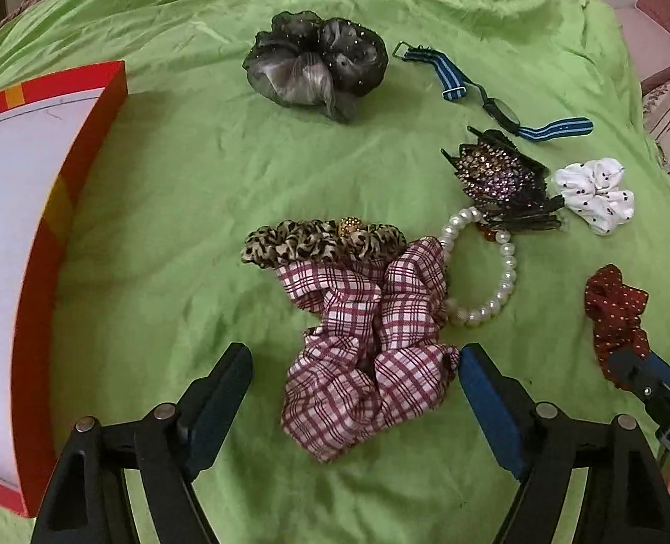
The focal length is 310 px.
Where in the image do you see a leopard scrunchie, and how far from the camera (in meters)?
[308, 238], 0.107 meters

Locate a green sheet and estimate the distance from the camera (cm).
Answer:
(182,188), 14.1 cm

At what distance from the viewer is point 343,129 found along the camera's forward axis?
178 millimetres

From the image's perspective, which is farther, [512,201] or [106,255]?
[512,201]

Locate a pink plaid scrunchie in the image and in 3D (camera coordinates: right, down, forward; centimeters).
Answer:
[367, 339], at (1.1, 2.3, 10.5)

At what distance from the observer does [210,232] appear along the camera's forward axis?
5.29 inches

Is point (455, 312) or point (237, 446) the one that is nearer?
point (237, 446)

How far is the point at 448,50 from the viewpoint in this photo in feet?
0.923

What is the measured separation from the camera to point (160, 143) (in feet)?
0.491

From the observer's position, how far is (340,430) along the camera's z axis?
0.091 m

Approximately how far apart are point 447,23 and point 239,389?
45.4 centimetres

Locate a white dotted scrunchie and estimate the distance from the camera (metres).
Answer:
(594,194), 0.187 metres

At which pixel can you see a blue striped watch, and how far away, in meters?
[502,117], 0.235 meters

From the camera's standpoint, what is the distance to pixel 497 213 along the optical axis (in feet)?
0.523

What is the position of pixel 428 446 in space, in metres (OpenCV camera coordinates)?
(0.040, 0.077, 0.115)

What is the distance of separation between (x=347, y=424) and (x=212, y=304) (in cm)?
7.2

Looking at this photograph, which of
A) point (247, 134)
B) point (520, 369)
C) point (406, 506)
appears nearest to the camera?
point (406, 506)

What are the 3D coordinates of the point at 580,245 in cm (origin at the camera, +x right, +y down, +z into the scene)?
(20.2, -2.0, 19.5)

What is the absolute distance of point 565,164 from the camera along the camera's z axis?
0.242 metres

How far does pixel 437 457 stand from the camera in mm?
113

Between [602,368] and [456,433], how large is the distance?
134 mm

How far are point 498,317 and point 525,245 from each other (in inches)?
2.55

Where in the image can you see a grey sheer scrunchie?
(314, 64)
